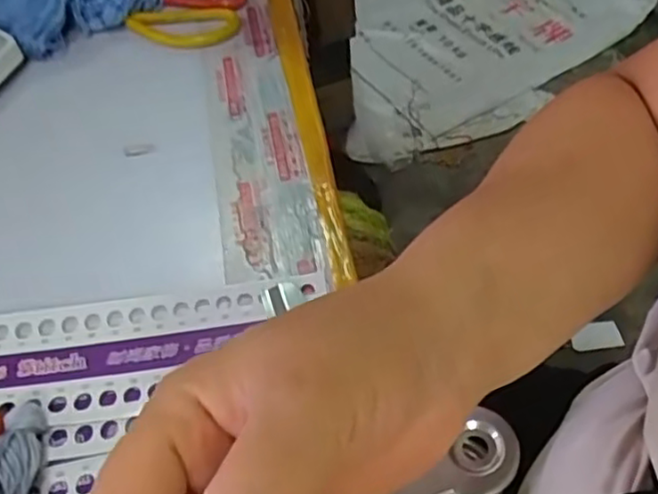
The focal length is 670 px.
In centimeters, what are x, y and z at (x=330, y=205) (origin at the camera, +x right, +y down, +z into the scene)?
(0.3, -3.0, 49.8)

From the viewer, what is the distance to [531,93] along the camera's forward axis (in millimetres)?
1489

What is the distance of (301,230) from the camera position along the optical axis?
1.580ft

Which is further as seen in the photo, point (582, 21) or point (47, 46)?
point (582, 21)

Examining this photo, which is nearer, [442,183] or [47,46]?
[47,46]

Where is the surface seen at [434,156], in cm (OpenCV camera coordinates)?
(22.1, -18.7, 137.6)

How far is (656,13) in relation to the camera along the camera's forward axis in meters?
1.597

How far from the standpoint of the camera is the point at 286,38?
0.639 metres

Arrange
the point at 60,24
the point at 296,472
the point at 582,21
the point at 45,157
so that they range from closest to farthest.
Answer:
the point at 296,472, the point at 45,157, the point at 60,24, the point at 582,21

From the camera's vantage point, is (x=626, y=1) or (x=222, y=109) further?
(x=626, y=1)

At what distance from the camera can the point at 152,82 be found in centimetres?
57.4

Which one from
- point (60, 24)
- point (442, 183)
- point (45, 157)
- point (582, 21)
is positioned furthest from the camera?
point (582, 21)

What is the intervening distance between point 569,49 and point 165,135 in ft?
4.233

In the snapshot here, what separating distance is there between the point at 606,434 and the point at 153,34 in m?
0.516

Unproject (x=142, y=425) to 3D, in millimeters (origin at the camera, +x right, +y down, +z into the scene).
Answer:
(-49, 48, 185)

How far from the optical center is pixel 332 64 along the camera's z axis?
1.296m

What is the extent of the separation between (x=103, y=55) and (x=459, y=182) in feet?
2.884

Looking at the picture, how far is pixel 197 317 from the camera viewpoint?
0.439 metres

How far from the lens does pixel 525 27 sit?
1631 mm

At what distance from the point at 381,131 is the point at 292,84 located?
831mm

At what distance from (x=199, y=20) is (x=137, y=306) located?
30.9cm

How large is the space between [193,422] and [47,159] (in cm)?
39.6

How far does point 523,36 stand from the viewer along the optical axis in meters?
1.616
